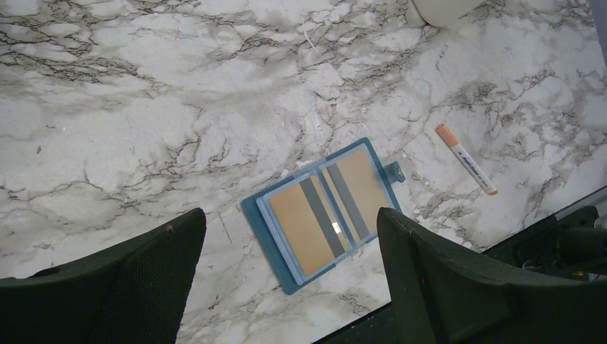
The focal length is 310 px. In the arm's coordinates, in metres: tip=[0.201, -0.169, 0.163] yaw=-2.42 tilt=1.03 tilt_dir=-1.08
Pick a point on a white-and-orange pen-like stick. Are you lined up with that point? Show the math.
White-and-orange pen-like stick: at (445, 134)
Where the gripper would land if lowered straight down: (238, 213)
Error right in the image ≈ 0.252 m
Error up in the image ≈ 0.096 m
Image right, in the arm's axes = (cos(yaw), sin(yaw)) = (cos(-2.42), sin(-2.42)) = (-0.751, -0.661)
Image up, in the arm's axes = (-sin(yaw), cos(yaw)) = (0.661, -0.751)
Move = error right × image right + error up × image up = 0.252 × (-0.751, -0.661) + 0.096 × (0.661, -0.751) = (-0.126, -0.239) m
New position = tip + move = (0.201, -0.169) + (-0.126, -0.239) = (0.075, -0.408) m
Length of the move = √((-0.126)² + (-0.239)²) = 0.270 m
Lined up (within 0.02 m)? 0.270 ≥ 0.02, so no
